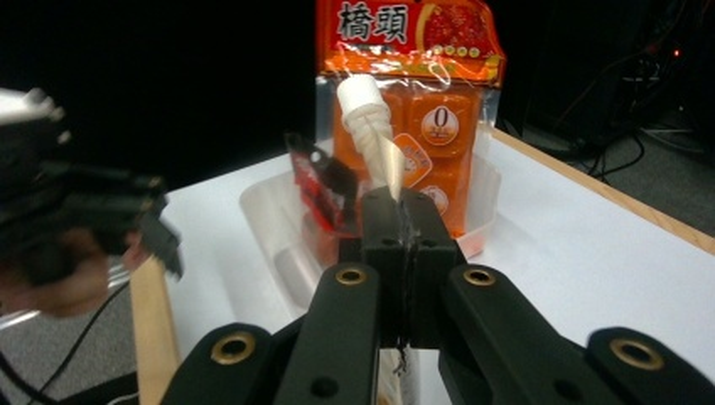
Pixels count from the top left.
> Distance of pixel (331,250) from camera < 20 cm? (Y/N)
N
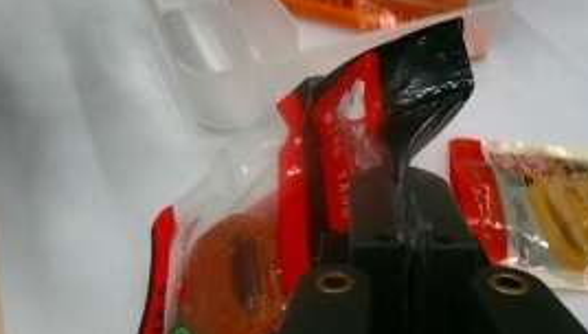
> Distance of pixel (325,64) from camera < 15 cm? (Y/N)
N
